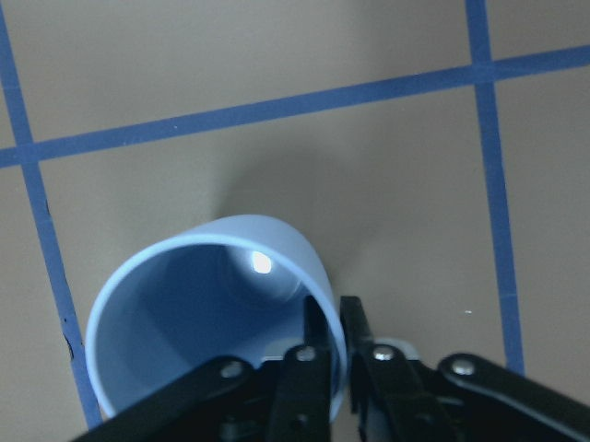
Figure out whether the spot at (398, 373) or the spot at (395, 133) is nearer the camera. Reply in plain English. Between the spot at (398, 373) and the spot at (395, 133), the nearer to the camera turns out to be the spot at (398, 373).
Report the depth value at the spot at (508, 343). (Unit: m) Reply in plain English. The depth at the spot at (508, 343) is 0.243 m.
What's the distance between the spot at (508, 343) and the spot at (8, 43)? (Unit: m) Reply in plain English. distance from the spot at (508, 343) to the spot at (8, 43) is roughly 0.317 m
